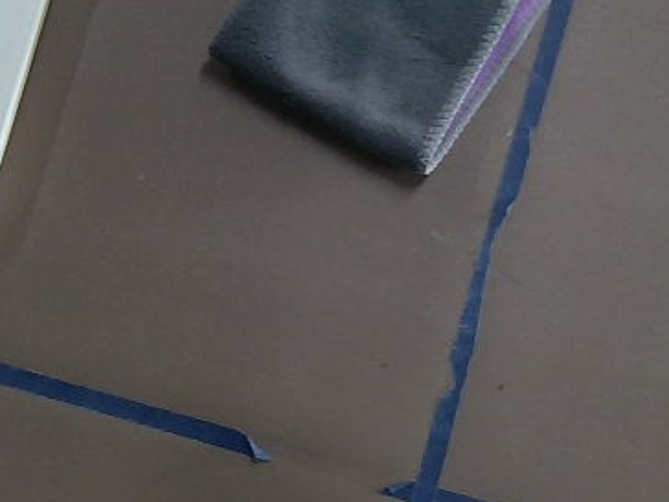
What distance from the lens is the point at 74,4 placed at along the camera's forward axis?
1.363 ft

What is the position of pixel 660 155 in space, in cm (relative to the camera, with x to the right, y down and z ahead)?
(15.3, -4.5, 41.5)

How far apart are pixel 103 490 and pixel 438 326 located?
0.571 feet

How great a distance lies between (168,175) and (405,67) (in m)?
0.122

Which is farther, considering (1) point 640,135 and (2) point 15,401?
(1) point 640,135

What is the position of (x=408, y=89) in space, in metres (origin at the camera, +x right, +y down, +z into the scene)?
(0.034, -0.075, 0.402)

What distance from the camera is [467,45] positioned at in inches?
15.99

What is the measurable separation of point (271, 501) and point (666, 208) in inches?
9.05

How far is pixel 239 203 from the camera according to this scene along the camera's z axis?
405 mm

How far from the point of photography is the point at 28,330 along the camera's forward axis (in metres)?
0.393

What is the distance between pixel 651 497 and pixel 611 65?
0.667ft

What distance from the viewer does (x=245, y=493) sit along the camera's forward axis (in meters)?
0.387

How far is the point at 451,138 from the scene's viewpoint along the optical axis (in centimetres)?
40.9

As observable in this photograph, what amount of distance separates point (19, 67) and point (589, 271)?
0.946ft

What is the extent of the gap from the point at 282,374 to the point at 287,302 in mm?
34

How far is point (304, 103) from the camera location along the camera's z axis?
0.400 m

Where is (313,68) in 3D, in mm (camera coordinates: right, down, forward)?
(-10, -84, 402)

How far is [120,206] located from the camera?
403mm

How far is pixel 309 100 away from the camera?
1.308 feet
